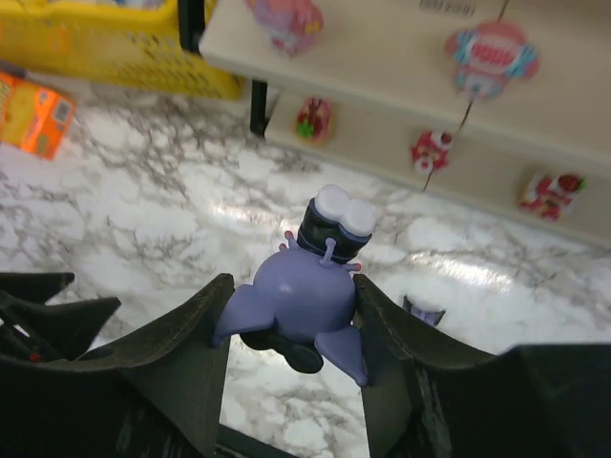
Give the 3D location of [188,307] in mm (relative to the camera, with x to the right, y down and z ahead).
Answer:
(-33, 21, 104)

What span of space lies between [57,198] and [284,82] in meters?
0.48

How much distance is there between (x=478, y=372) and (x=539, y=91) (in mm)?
298

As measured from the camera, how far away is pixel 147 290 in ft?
1.83

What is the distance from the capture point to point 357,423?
48.5 centimetres

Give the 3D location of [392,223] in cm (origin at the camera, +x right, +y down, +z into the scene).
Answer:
(11.4, -1.0, 50.6)

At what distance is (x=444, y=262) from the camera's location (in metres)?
0.49

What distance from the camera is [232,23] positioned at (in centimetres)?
31.9

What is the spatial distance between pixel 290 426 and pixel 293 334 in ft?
1.46

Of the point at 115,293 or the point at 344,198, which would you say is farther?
the point at 115,293

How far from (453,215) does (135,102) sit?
0.52 meters

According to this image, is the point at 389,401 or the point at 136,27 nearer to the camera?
the point at 389,401

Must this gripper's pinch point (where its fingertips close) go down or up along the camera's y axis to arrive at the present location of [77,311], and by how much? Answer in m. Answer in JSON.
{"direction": "down", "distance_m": 0.058}

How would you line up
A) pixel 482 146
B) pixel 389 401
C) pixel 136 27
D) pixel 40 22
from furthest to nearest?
pixel 482 146 → pixel 40 22 → pixel 136 27 → pixel 389 401

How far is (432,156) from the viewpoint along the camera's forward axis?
44.3 centimetres

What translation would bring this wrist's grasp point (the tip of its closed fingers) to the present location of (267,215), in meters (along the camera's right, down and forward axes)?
(-0.051, -0.042, 0.389)

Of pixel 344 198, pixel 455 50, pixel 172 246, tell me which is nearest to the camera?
pixel 344 198

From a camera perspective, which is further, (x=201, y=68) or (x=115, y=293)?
(x=115, y=293)

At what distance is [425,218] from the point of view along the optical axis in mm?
500

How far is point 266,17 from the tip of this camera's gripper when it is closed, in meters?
0.20

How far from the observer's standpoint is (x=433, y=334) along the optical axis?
3.33 inches

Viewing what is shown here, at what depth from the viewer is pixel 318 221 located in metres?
0.12

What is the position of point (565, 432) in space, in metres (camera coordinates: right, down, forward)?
(0.021, 0.017, 0.031)

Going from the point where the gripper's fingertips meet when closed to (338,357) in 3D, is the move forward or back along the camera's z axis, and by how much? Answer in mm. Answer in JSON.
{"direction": "back", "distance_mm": 36}

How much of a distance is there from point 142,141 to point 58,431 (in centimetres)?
60.9

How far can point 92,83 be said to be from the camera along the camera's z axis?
615mm

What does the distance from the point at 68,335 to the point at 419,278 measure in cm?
40.2
